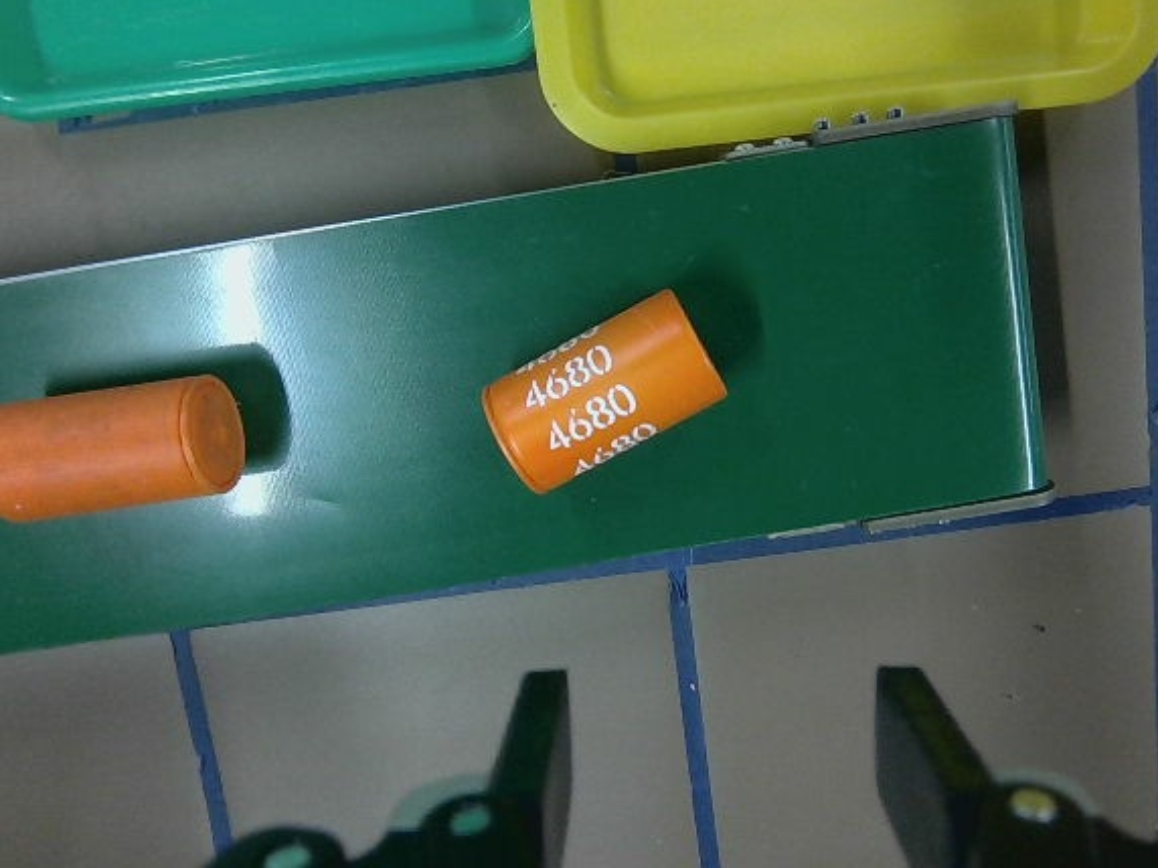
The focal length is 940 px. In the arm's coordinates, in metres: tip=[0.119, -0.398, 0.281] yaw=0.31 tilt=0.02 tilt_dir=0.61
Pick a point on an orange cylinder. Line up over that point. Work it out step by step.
Orange cylinder: pixel (632, 377)
Where the gripper would land: (675, 467)
Error right in the image ≈ -0.015 m
Error up in the image ≈ 0.041 m
Image right, in the arm's axes = (cos(yaw), sin(yaw)) = (cos(0.31), sin(0.31)) = (0.952, 0.305)
Image up, in the arm's axes = (-sin(yaw), cos(yaw)) = (-0.305, 0.952)
Move = error right * image right + error up * image up = -0.015 * (0.952, 0.305) + 0.041 * (-0.305, 0.952) = (-0.027, 0.034) m
Goal = tip + move = (0.119, -0.398) + (-0.027, 0.034) = (0.092, -0.364) m
Distance to move = sqrt((-0.027)^2 + 0.034^2) = 0.043 m
Already lined up (within 0.02 m)? 0.043 >= 0.02, so no
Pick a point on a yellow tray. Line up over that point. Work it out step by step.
Yellow tray: pixel (703, 19)
Where the gripper would land: (675, 467)
Error right in the image ≈ 0.019 m
Error up in the image ≈ 0.190 m
Image right, in the arm's axes = (cos(yaw), sin(yaw)) = (cos(0.31), sin(0.31)) = (0.952, 0.305)
Image up, in the arm's axes = (-sin(yaw), cos(yaw)) = (-0.305, 0.952)
Move = error right * image right + error up * image up = 0.019 * (0.952, 0.305) + 0.190 * (-0.305, 0.952) = (-0.040, 0.187) m
Goal = tip + move = (0.119, -0.398) + (-0.040, 0.187) = (0.079, -0.211) m
Distance to move = sqrt((-0.040)^2 + 0.187^2) = 0.191 m
Already lined up (within 0.02 m)? 0.191 >= 0.02, so no
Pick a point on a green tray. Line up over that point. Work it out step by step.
Green tray: pixel (847, 276)
Where the gripper would land: (675, 467)
Error right in the image ≈ 0.069 m
Error up in the image ≈ 0.075 m
Image right, in the arm's axes = (cos(yaw), sin(yaw)) = (cos(0.31), sin(0.31)) = (0.952, 0.305)
Image up, in the arm's axes = (-sin(yaw), cos(yaw)) = (-0.305, 0.952)
Move = error right * image right + error up * image up = 0.069 * (0.952, 0.305) + 0.075 * (-0.305, 0.952) = (0.043, 0.092) m
Goal = tip + move = (0.119, -0.398) + (0.043, 0.092) = (0.162, -0.306) m
Distance to move = sqrt(0.043^2 + 0.092^2) = 0.102 m
Already lined up (within 0.02 m)? 0.102 >= 0.02, so no
